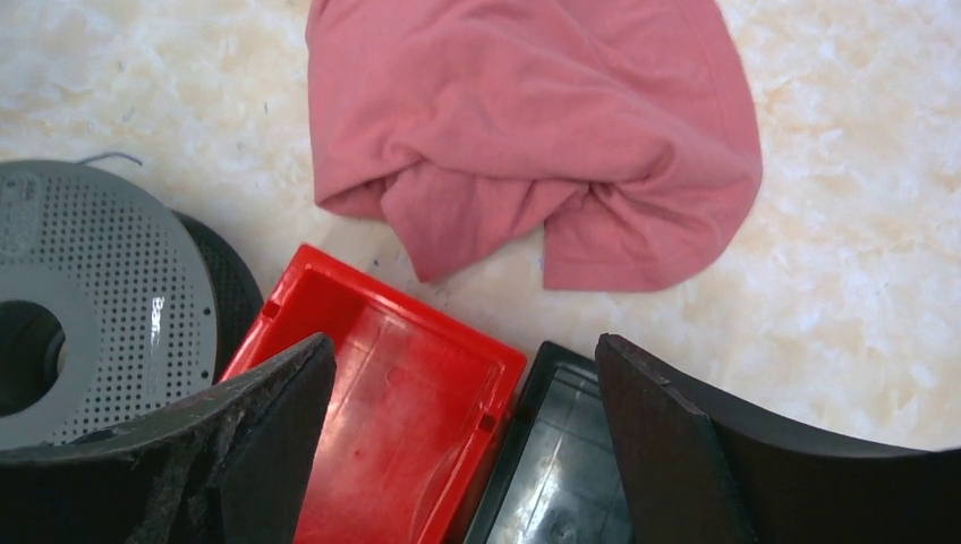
Q1. Forward distance along the tool axis, fingertips to the pink cloth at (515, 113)?
(A) 4.2 in
(B) 6.5 in
(C) 2.8 in
(D) 1.8 in
A1. (B)

Q2. The pink cloth is on the left or the right of the end effector?
(A) left
(B) right
A2. (B)

